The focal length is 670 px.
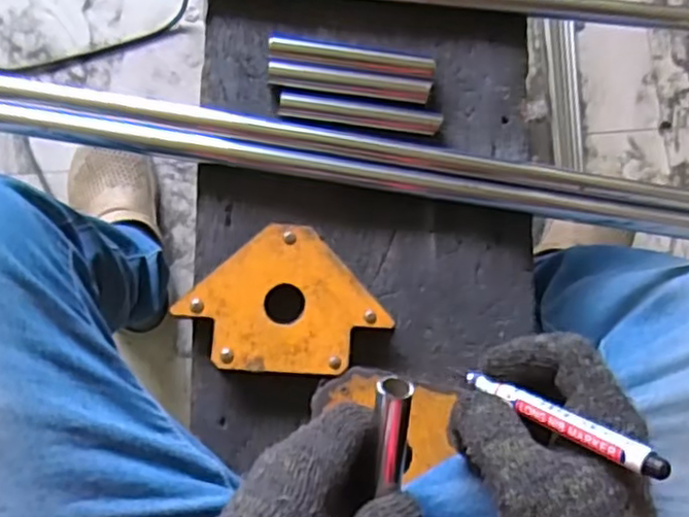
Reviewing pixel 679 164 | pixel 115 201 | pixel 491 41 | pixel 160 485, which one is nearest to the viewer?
pixel 160 485

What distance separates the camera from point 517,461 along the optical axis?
0.307 meters

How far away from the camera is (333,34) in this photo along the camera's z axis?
0.515 meters

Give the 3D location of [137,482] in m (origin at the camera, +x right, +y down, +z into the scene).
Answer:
(-0.109, 0.118, 0.354)

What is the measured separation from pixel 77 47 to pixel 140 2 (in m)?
0.104

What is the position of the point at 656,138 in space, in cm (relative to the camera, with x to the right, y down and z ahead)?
(44.2, -17.0, 94.8)

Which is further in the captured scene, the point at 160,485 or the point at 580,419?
the point at 160,485

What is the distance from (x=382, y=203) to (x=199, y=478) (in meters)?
0.238

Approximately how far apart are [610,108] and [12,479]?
87.8 cm

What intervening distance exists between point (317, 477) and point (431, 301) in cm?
19.6

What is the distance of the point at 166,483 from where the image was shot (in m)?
0.363

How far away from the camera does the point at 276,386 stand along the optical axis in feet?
1.530

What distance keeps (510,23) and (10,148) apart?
2.180 ft

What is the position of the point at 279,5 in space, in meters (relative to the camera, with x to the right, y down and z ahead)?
(-0.050, -0.194, 0.517)

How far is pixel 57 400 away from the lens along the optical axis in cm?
34.9

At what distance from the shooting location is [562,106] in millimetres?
932

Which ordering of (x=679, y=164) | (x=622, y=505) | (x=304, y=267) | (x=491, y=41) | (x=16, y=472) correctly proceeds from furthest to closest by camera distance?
(x=679, y=164)
(x=491, y=41)
(x=304, y=267)
(x=16, y=472)
(x=622, y=505)

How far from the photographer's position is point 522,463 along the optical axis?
306mm

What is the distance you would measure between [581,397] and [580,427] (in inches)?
0.73

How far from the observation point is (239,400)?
0.471m

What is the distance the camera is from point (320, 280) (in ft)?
1.540

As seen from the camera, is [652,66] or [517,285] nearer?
[517,285]
